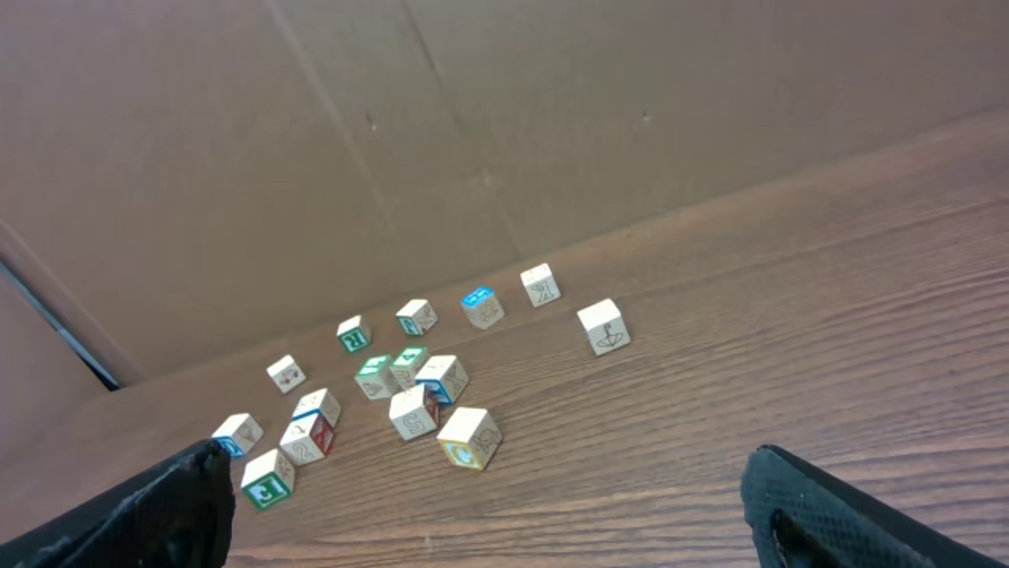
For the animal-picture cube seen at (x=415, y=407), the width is 0.039 m.
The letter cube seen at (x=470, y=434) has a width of 0.039 m.
